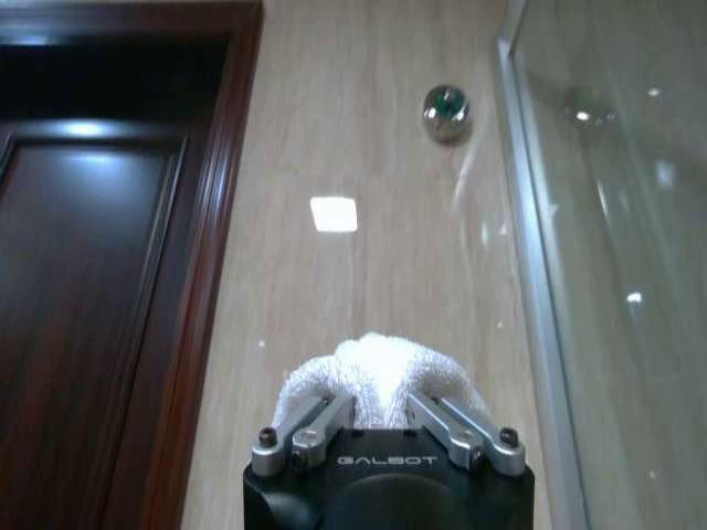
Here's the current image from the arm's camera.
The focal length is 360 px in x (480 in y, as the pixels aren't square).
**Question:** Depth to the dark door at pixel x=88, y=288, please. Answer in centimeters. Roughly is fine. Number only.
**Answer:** 73

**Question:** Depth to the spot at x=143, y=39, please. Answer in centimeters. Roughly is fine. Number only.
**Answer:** 84

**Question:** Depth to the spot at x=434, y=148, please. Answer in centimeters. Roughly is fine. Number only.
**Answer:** 68

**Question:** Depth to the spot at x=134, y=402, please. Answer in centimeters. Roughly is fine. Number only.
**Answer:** 63

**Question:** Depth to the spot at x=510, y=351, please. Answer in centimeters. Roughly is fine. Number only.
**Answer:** 54

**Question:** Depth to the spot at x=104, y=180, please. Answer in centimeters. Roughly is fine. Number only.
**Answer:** 80

